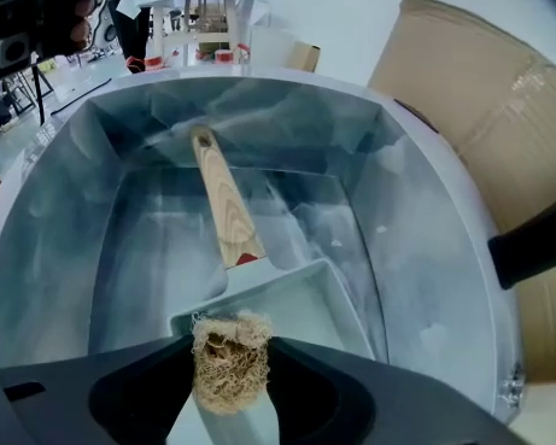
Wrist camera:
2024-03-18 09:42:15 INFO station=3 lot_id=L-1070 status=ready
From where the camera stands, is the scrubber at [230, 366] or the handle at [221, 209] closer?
The scrubber
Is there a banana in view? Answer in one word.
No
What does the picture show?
A gripper holds a tan, fibrous scrubber above a bin containing a pale dustpan-like scoop with a wooden handle.
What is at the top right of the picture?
A cardboard box
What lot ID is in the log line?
L-1070
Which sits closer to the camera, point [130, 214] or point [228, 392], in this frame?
Point [228, 392]
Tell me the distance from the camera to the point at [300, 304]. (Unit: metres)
Roughly 0.181 m
